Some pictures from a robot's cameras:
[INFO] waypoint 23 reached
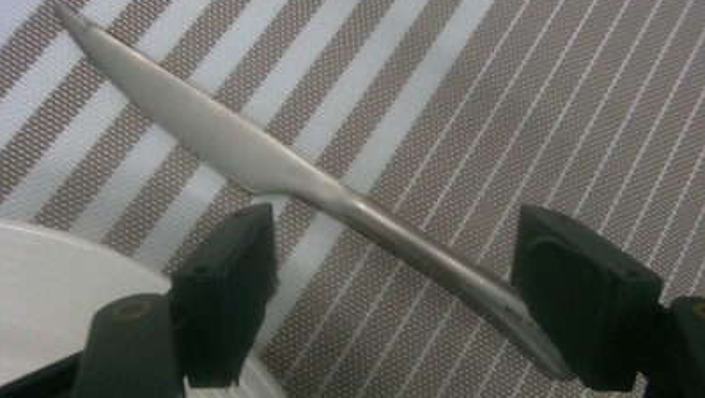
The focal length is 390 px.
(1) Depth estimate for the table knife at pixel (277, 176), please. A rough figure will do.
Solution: The depth is 15 cm.
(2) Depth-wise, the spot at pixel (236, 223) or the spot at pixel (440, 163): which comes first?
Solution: It looks like the spot at pixel (236, 223) is nearer.
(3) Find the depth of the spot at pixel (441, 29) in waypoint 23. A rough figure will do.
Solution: It's about 17 cm away.
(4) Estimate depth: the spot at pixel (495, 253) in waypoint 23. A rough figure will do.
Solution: Estimated at 16 cm.
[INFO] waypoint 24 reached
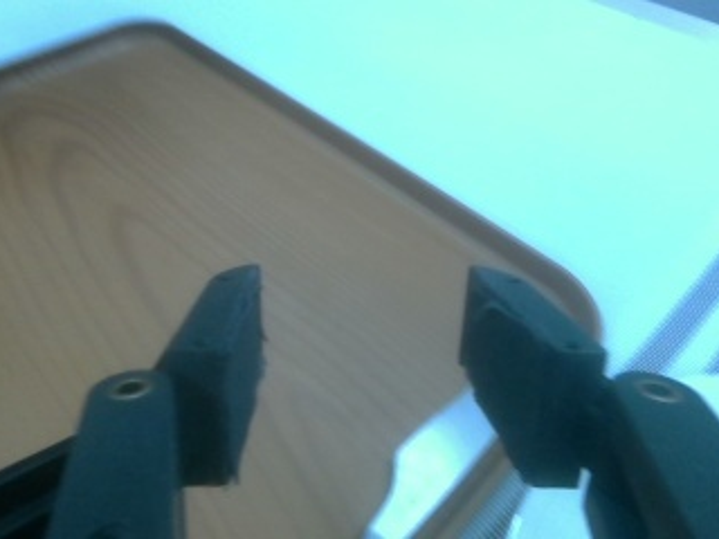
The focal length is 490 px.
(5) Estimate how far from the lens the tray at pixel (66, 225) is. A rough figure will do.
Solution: I'd estimate 23 cm.
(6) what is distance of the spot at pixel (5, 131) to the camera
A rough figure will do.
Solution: 28 cm from the camera.
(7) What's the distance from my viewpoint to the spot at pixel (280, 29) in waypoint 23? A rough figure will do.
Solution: Approximately 16 cm.
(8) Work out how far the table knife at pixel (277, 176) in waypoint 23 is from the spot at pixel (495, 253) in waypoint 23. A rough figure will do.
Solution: Approximately 10 cm.
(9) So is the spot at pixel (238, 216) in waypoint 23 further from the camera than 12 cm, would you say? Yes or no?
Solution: No.
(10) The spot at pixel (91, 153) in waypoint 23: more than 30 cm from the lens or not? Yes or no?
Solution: No.
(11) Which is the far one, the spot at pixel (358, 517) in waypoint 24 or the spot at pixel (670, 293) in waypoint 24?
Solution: My answer is the spot at pixel (670, 293) in waypoint 24.
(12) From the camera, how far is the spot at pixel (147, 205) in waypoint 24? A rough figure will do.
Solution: About 25 cm from the camera.
